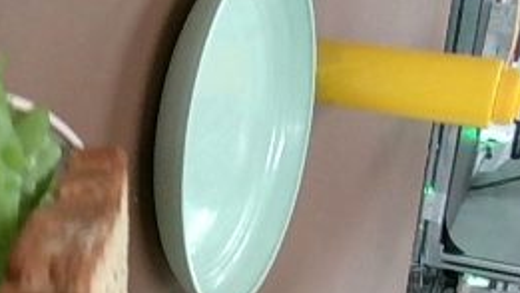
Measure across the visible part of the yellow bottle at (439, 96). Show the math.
Physical span ≈ 4.5 cm
Opposite edges: (437, 120), (445, 55)
Span in the image = √((445 − 437)² + (120 − 55)²) = 65 px
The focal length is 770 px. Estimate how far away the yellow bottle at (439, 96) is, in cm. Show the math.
Depth = focal length × physical span / span in the image = 770 × 4.5 / 65 = 53.3 cm
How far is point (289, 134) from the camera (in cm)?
51.3
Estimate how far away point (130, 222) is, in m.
0.369
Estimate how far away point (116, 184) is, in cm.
16.6
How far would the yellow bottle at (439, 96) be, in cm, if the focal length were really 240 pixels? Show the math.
Depth = focal length × physical span / span in the image = 240 × 4.5 / 65 = 16.6 cm
